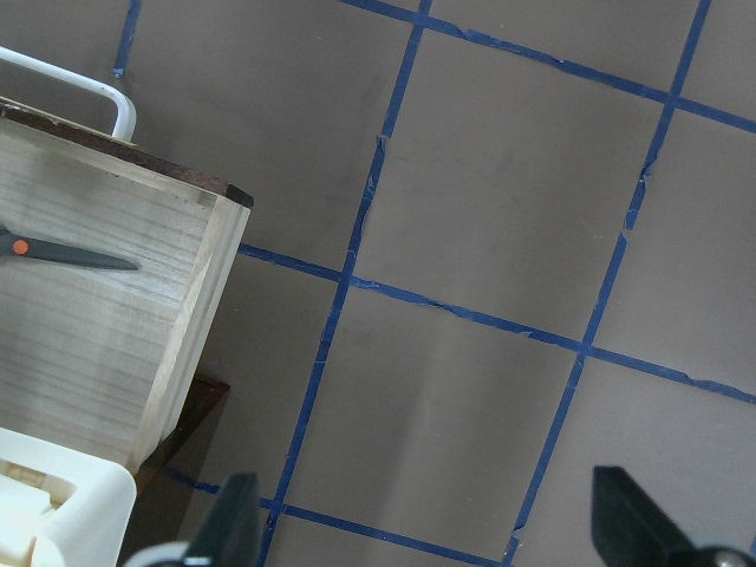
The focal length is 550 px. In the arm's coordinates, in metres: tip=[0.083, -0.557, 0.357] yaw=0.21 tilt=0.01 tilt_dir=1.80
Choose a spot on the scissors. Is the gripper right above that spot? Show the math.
Scissors: pixel (14, 245)
Where the gripper would land: (394, 314)
Error right in the image ≈ -0.268 m
Error up in the image ≈ 0.071 m
Image right, in the arm's axes = (cos(yaw), sin(yaw)) = (cos(0.21), sin(0.21)) = (0.978, 0.208)
Image up, in the arm's axes = (-sin(yaw), cos(yaw)) = (-0.208, 0.978)
Move = error right × image right + error up × image up = -0.268 × (0.978, 0.208) + 0.071 × (-0.208, 0.978) = (-0.277, 0.014) m
New position = tip + move = (0.083, -0.557) + (-0.277, 0.014) = (-0.194, -0.543) m
Distance to move = √((-0.277)² + 0.014²) = 0.277 m
Lined up (within 0.02 m)? 0.277 ≥ 0.02, so no
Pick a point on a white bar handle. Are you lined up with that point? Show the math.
White bar handle: pixel (126, 112)
Where the gripper would land: (394, 314)
Error right in the image ≈ -0.174 m
Error up in the image ≈ 0.156 m
Image right, in the arm's axes = (cos(yaw), sin(yaw)) = (cos(0.21), sin(0.21)) = (0.978, 0.208)
Image up, in the arm's axes = (-sin(yaw), cos(yaw)) = (-0.208, 0.978)
Move = error right × image right + error up × image up = -0.174 × (0.978, 0.208) + 0.156 × (-0.208, 0.978) = (-0.203, 0.116) m
New position = tip + move = (0.083, -0.557) + (-0.203, 0.116) = (-0.120, -0.441) m
Distance to move = √((-0.203)² + 0.116²) = 0.234 m
Lined up (within 0.02 m)? 0.234 ≥ 0.02, so no
